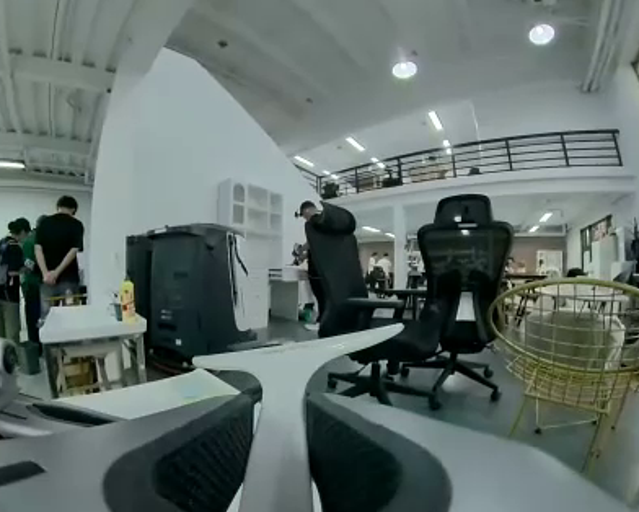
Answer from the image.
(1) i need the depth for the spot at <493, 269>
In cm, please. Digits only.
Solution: 118
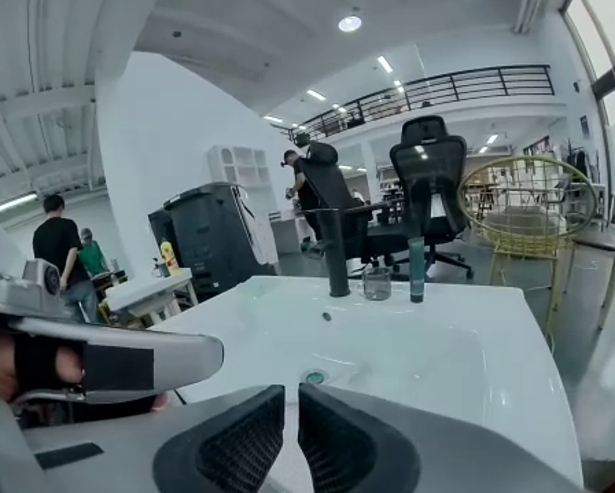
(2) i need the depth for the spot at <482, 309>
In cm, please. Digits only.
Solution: 27
